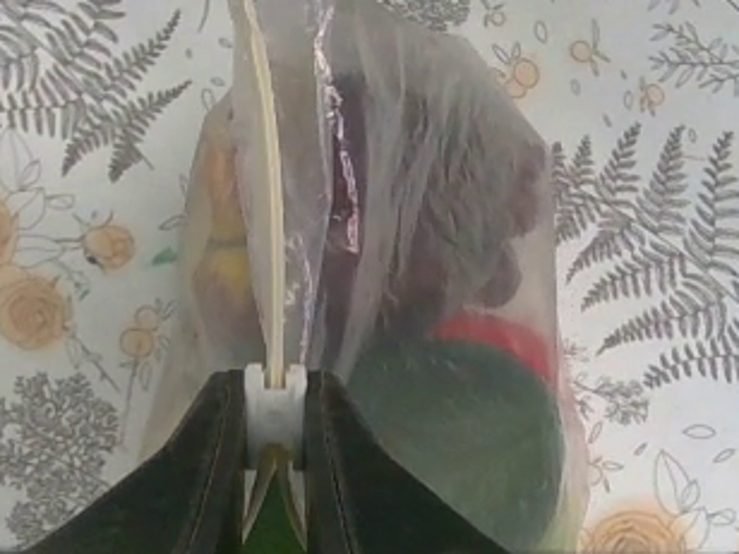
Query: How far away does the point at (17, 435) sit from the point where this was shot? Use metres. Digits only.
Result: 0.352
Query: Quick one: depth of the point at (418, 5)? Use metres. Digits only.
Result: 0.374
Query: Along the viewing direction, how far away is the point at (85, 334)? Use metres. Digits only.
Result: 0.356
Query: Find the real distance, not the image one, between the point at (85, 334) and the point at (562, 53). Use metres. Digits only.
Result: 0.217
Query: From where this photo was taken, how far away is the point at (577, 149)? Use metres. Digits only.
Result: 0.380
Query: How far back from the lens is the point at (562, 53)? Use metres. Digits only.
Result: 0.380
Query: Would you say the point at (159, 85) sits under 0.7 m away from the camera? True or false?
Result: true
Query: Work out how far the point at (697, 308) is from the camera's viewpoint. Use metres. Digits only.
Result: 0.383
